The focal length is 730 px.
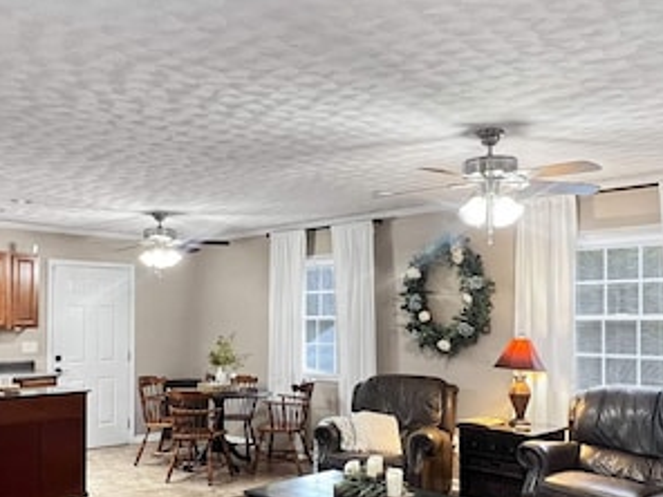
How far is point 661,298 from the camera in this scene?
17.8 feet

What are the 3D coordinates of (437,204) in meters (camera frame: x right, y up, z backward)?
(0.93, 0.37, -6.46)

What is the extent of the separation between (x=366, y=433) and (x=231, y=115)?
10.2ft

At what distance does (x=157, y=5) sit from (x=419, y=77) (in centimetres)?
123

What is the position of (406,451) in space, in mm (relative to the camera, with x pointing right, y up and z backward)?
(576, -1573, -5540)

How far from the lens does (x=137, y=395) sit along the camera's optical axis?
8.87 meters

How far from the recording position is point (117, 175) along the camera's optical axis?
531 centimetres

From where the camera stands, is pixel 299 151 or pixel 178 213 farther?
pixel 178 213

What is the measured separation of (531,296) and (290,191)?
2.13 meters

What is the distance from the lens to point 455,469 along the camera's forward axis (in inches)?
244

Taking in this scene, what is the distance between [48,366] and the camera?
7.99m

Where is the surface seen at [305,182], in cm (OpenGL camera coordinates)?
(-20, 49, -558)

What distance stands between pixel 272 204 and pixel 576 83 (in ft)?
12.0

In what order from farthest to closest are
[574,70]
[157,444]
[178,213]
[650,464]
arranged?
[157,444] > [178,213] > [650,464] > [574,70]

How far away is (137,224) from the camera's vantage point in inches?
313

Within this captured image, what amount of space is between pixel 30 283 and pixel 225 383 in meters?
2.42

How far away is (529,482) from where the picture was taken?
15.5 feet

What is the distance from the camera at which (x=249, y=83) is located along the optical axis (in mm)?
3327

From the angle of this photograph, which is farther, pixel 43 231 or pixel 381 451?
pixel 43 231

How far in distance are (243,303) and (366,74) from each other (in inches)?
233

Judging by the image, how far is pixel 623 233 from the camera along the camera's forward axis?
5.61 meters

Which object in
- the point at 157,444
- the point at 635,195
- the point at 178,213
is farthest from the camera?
the point at 157,444

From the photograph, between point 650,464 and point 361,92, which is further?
point 650,464
